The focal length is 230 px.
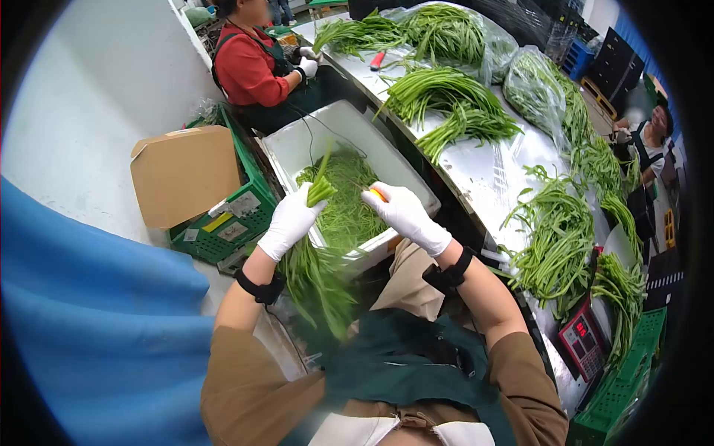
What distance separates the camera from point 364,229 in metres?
1.023

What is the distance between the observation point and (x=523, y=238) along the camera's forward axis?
454mm

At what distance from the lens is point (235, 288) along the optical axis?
0.361m

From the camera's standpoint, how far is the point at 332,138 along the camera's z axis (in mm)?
1123

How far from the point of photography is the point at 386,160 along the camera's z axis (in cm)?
88.1

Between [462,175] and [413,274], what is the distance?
29.0cm

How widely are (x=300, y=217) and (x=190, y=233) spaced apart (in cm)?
52.2

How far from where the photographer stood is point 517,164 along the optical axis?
0.529 m

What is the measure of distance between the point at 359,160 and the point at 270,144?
46.8 centimetres

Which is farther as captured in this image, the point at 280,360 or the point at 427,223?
the point at 280,360

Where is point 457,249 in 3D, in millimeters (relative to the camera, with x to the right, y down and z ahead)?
(181, 46, 333)

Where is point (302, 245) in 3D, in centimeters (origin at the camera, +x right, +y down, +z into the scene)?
(-8.8, 5.3, 46.5)

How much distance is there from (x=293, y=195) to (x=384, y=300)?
0.337 meters

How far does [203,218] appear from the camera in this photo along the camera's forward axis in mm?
649

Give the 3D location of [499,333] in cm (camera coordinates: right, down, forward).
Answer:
(24.6, 18.1, 26.8)

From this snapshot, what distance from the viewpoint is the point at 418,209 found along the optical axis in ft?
1.243

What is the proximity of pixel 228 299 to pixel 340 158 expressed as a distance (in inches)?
38.97

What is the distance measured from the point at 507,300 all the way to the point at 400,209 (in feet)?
0.798

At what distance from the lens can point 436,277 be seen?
0.383 metres
